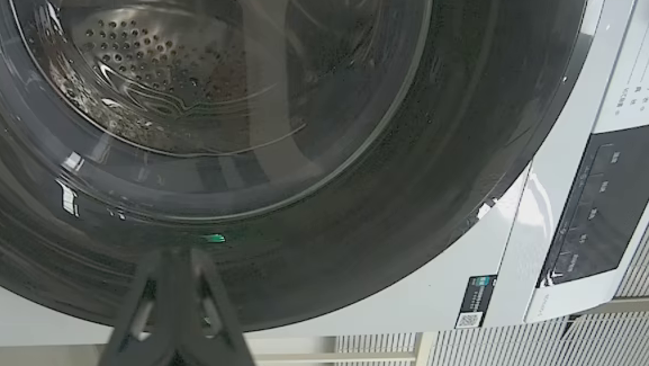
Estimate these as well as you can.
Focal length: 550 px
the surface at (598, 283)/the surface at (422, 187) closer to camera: The surface at (422, 187).
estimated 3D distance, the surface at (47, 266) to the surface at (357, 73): 26.7 centimeters.
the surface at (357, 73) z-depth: 38.7 centimeters.
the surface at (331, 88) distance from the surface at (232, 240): 13.5 centimeters.
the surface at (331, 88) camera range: 39.3 centimeters.
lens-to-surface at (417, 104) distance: 38.7 centimeters.
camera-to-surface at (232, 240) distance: 42.1 centimeters.
